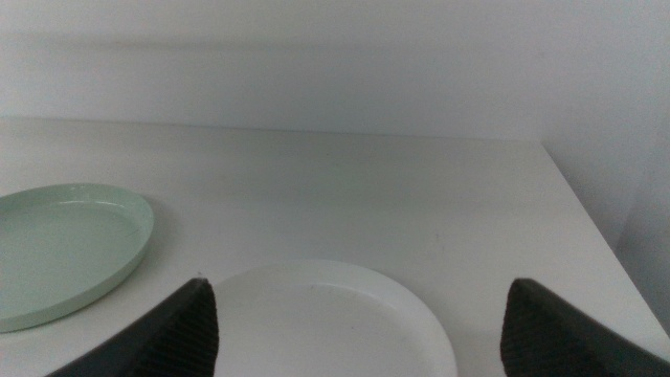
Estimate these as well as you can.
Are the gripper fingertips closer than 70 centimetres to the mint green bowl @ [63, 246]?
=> yes
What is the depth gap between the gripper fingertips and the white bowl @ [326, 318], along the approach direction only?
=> about 18.4 centimetres
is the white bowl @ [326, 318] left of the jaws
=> yes
